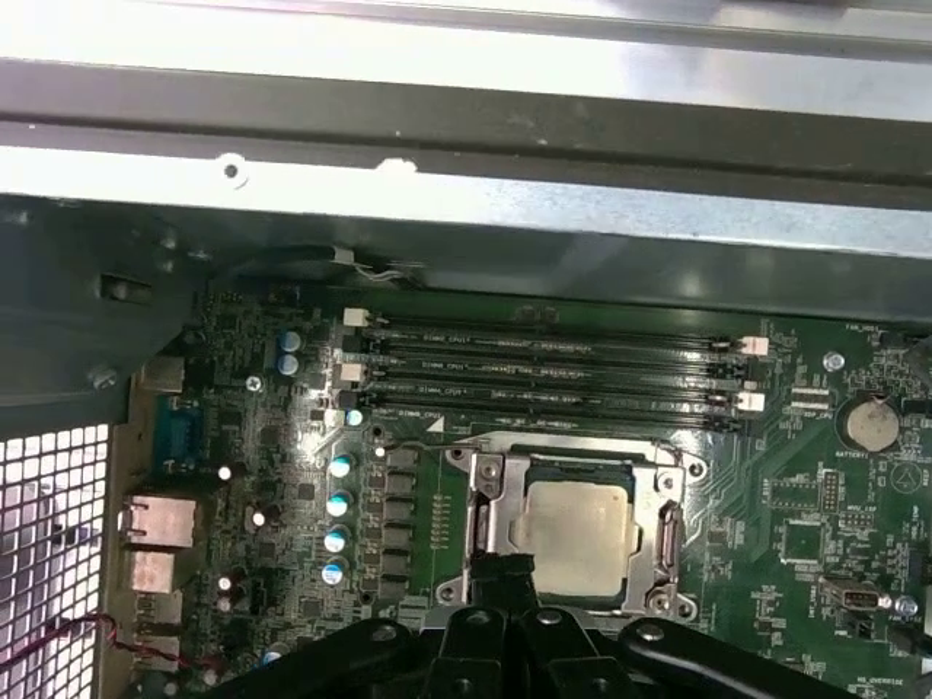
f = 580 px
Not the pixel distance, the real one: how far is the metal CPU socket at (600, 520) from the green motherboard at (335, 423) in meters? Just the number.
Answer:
0.11
